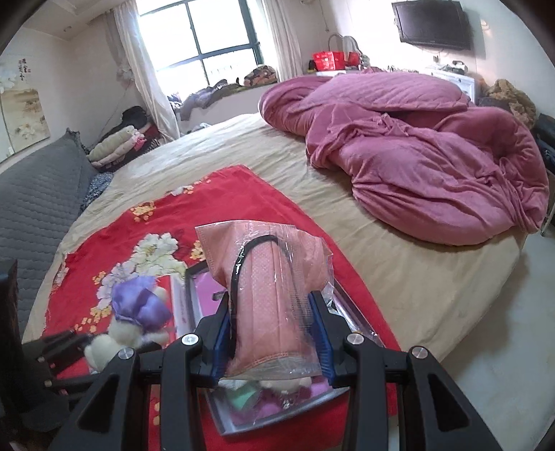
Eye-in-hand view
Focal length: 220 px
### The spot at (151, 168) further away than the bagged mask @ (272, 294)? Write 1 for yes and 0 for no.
1

